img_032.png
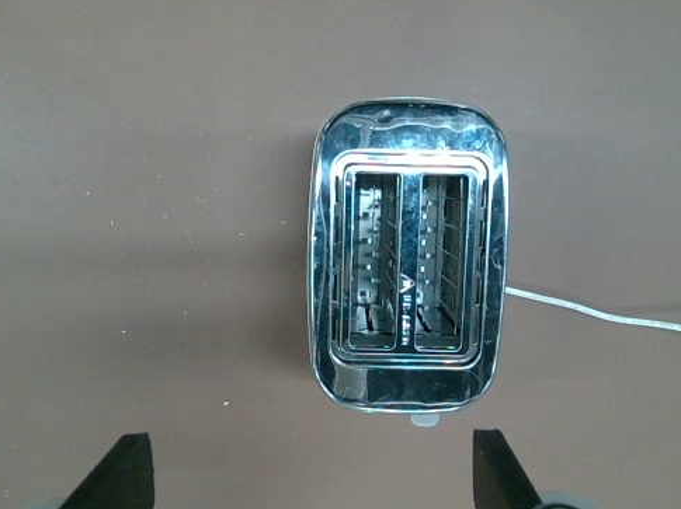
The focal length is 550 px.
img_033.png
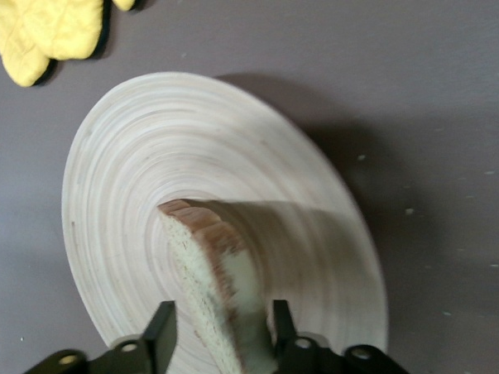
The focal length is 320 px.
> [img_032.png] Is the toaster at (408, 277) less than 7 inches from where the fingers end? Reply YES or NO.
NO
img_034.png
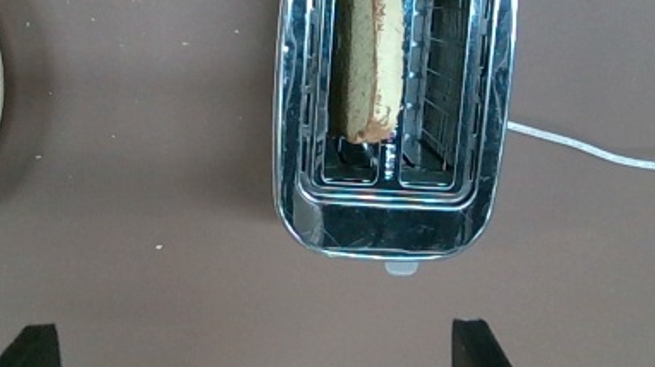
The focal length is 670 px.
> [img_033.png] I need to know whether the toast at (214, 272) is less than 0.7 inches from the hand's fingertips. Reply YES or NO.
NO
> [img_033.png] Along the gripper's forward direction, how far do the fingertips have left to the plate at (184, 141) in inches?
About 3.3 inches
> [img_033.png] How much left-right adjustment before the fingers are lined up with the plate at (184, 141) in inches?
Left: 1.3 inches
